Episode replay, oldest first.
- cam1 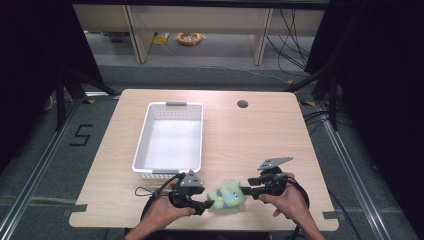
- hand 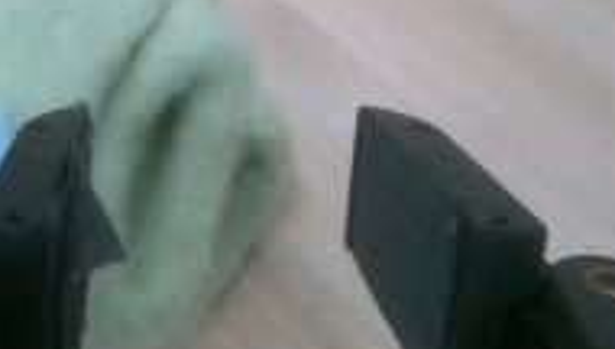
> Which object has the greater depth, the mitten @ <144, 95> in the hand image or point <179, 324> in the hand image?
Point <179, 324> in the hand image
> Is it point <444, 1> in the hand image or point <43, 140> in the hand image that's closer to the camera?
Point <43, 140> in the hand image
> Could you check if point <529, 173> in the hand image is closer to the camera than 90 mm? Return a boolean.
False
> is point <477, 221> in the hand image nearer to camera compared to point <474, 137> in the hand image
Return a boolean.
True
